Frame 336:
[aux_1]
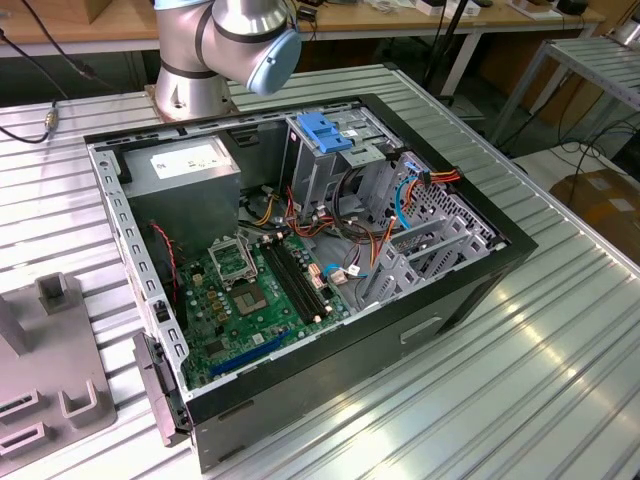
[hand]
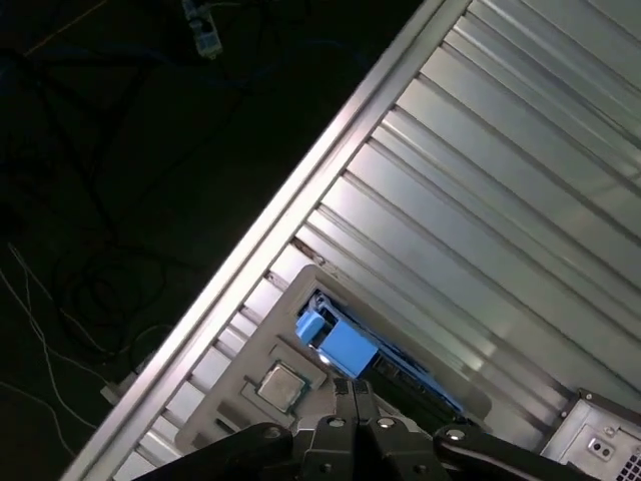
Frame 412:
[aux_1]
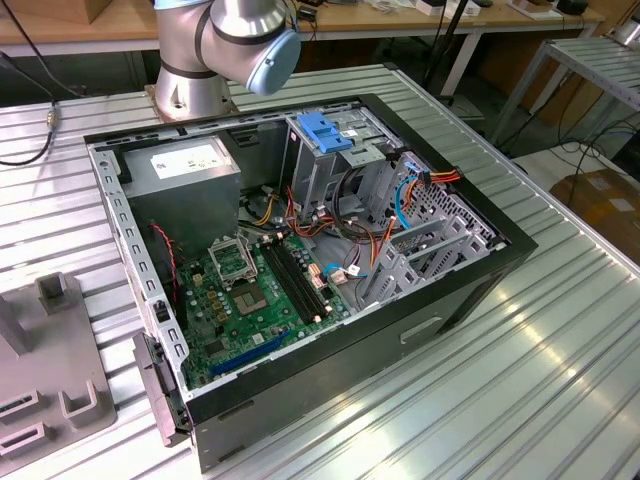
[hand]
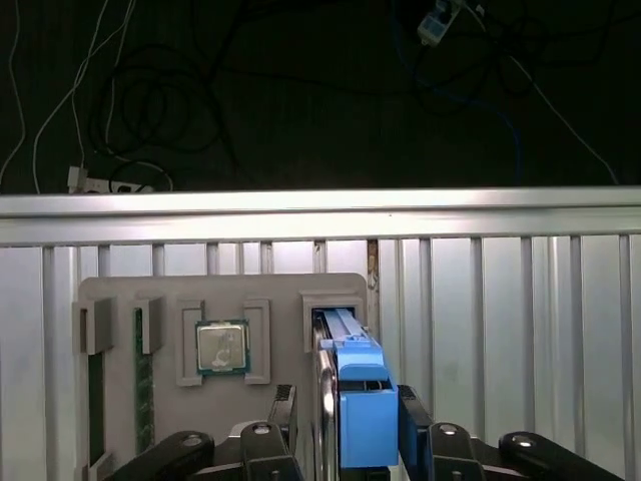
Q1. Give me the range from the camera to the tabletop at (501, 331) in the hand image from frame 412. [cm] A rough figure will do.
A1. approximately 30 centimeters

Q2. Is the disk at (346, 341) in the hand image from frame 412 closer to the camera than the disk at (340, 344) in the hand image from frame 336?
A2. yes

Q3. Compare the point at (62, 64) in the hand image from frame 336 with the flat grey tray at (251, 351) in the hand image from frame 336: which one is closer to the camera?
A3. the flat grey tray at (251, 351) in the hand image from frame 336

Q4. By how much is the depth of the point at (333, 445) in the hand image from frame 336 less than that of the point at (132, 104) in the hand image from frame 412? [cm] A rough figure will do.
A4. 102 centimeters

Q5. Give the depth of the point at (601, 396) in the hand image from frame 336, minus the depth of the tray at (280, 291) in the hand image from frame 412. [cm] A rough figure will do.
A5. 6 centimeters

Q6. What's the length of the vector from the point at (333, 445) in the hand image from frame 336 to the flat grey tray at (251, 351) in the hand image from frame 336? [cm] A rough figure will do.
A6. approximately 28 centimeters

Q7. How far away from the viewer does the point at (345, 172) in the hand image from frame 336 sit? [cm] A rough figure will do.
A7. approximately 38 centimeters

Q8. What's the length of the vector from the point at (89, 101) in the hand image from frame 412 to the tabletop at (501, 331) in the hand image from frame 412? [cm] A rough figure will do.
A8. approximately 124 centimeters

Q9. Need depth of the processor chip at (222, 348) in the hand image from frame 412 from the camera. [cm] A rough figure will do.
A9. approximately 27 centimeters

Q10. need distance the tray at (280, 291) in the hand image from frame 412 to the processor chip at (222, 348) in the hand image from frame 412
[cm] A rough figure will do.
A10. approximately 6 centimeters

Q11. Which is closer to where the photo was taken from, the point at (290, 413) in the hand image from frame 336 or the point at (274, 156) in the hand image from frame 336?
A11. the point at (290, 413) in the hand image from frame 336

